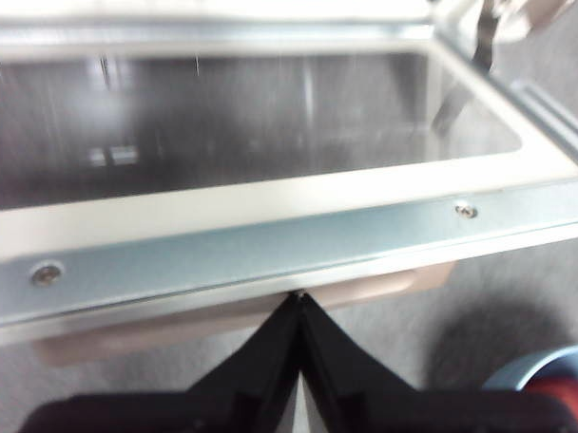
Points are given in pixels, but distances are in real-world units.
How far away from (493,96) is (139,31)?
18.4cm

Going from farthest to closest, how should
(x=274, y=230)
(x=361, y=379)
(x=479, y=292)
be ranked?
(x=479, y=292) → (x=274, y=230) → (x=361, y=379)

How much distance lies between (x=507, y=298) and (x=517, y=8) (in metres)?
0.17

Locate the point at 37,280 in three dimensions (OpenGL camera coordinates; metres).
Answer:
(-0.065, -0.017, -0.114)

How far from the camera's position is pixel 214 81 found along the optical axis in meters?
0.26

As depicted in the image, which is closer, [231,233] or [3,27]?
[231,233]

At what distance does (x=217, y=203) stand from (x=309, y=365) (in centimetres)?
6.4

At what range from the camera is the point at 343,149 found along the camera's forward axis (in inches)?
10.73

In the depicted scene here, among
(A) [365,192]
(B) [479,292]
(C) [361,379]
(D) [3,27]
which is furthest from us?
(B) [479,292]

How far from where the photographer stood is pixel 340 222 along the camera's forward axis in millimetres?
138

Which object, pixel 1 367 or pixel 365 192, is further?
pixel 1 367

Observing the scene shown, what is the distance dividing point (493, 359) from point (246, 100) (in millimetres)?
219

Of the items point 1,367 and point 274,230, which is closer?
point 274,230

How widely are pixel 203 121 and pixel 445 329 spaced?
0.19m

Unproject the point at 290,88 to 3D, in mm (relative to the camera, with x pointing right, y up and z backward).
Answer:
(1, 81, -275)

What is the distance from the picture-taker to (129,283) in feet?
0.38

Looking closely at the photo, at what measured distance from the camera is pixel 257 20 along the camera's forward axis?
227 millimetres

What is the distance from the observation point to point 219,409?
0.06 m

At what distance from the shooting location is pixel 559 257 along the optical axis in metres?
0.29

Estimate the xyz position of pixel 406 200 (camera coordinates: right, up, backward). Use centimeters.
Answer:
(4.2, 0.6, -15.3)

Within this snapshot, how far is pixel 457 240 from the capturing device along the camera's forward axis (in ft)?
0.44

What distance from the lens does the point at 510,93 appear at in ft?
0.74

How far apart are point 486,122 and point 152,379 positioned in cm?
21.3
